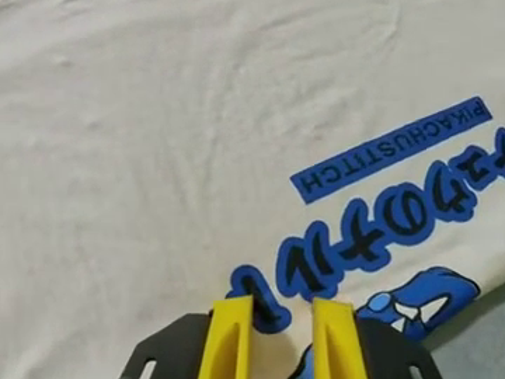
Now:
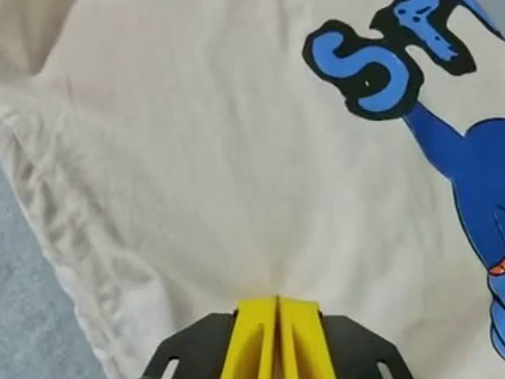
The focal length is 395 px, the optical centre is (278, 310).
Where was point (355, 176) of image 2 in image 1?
[130, 191]
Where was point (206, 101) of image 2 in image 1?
[13, 137]
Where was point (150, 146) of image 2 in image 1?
out of view
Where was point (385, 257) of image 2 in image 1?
[152, 270]
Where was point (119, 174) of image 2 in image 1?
out of view
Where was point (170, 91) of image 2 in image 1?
out of view
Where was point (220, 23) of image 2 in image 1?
[41, 66]
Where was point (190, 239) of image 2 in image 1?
out of view
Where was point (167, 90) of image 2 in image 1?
out of view
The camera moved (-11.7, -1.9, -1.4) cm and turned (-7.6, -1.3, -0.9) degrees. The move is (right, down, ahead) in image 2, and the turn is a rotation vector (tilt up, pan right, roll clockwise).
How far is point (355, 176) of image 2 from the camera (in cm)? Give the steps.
Same point in image 1: (130, 191)
Lens distortion: too large to triangulate
Depth ≈ 20.8 cm
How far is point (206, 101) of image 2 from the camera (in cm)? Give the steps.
Same point in image 1: (13, 137)
Lens distortion: too large to triangulate
Depth ≈ 20.1 cm
